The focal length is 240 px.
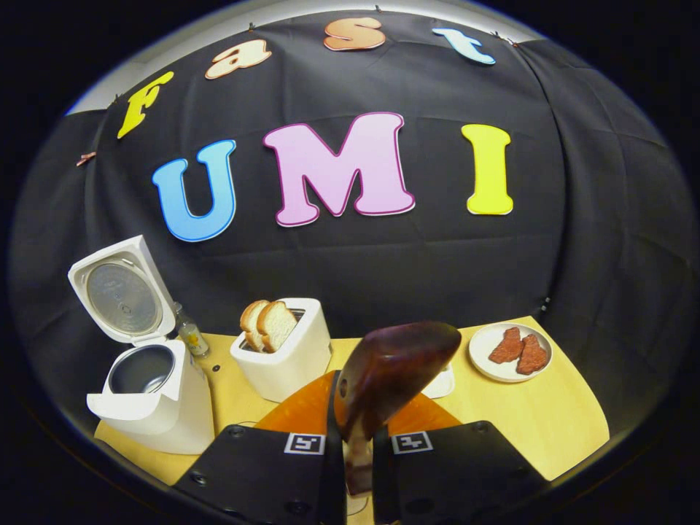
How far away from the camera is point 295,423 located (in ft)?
0.24

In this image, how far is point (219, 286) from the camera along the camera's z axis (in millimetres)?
646

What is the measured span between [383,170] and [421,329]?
0.54 meters

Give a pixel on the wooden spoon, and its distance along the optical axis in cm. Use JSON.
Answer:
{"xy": [390, 372], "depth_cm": 5.7}

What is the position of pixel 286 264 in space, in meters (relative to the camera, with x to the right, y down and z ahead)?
(-0.171, 0.005, 0.622)

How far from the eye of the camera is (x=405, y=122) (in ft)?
1.57

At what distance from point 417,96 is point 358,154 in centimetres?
26.4

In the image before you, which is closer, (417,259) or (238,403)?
(238,403)

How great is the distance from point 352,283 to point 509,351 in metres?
0.45

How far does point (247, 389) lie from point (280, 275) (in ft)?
1.18

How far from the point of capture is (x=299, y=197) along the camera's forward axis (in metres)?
0.56

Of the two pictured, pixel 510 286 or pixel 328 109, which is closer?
pixel 328 109

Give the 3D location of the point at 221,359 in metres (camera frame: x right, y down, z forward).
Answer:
(-0.356, 0.300, 0.521)

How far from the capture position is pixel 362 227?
0.58 metres

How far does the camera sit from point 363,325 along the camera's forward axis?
68.7cm

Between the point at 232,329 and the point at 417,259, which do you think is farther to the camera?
the point at 232,329

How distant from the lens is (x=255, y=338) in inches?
14.15

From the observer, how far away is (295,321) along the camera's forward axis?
43.8 centimetres
